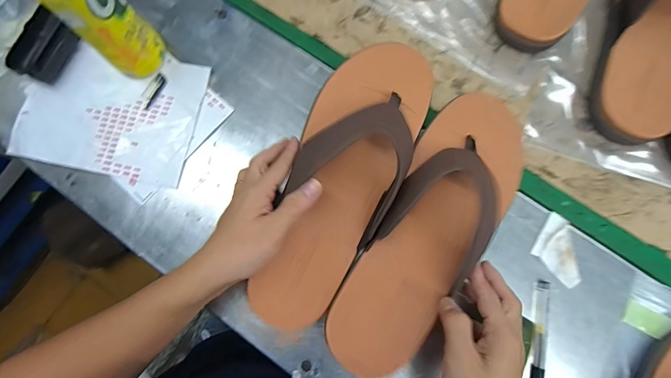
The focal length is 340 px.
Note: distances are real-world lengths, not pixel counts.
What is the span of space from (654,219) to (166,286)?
0.495 meters

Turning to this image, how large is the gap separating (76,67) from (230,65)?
0.610 ft

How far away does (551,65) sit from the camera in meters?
0.402

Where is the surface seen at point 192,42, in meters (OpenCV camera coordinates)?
(-0.175, -0.179, 0.416)

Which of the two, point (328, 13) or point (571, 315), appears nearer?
point (571, 315)

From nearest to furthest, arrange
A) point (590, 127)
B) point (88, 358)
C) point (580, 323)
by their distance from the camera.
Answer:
point (88, 358), point (580, 323), point (590, 127)

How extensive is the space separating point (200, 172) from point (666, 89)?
0.516m

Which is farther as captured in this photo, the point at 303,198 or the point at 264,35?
the point at 264,35

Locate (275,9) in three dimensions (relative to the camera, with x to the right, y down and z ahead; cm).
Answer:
(-7.4, -22.2, 41.9)

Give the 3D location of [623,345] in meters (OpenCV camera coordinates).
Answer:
(0.292, 0.158, 0.345)

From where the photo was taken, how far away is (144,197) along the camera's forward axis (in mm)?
380

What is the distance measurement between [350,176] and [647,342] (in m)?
0.345

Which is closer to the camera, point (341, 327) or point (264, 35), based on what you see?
point (341, 327)

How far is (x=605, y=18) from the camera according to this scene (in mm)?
403

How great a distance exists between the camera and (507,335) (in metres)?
0.269

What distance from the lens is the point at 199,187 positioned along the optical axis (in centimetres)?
38.2

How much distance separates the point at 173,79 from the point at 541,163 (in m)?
0.436

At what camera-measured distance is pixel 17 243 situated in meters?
1.046

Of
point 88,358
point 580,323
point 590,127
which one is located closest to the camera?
point 88,358

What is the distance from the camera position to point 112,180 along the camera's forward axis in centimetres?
38.4

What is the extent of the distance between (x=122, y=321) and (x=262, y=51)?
31.5 centimetres

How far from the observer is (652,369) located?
324 millimetres

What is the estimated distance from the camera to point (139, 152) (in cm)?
38.6
